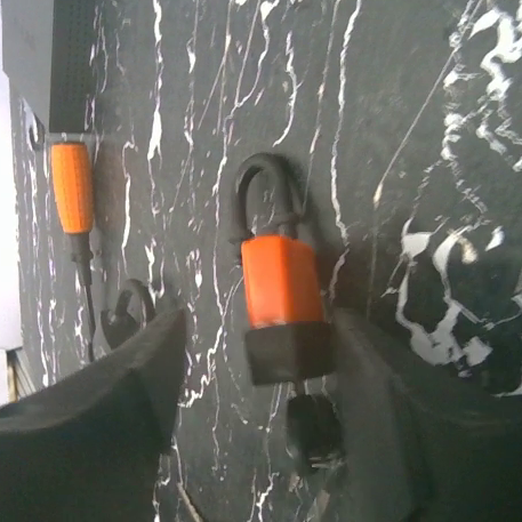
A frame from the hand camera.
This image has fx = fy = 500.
Prompt: If I want a cropped picture showing the orange-and-black lock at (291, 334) without the dark padlock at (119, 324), should I cut from the right or left side?
Response: left

Prompt: To drag a cursor across this photo from the dark padlock to the orange-and-black lock, which way would you move the mouse, right or left?
Response: right

Prompt: If they were exactly equal in size, which would fill less of the frame: the orange-and-black lock or the dark padlock?
Response: the dark padlock

Prompt: Suppose the lens is sharp at the distance of the orange-and-black lock. Is the dark padlock blurry from being behind the focus or in front of the focus?
Response: behind the focus

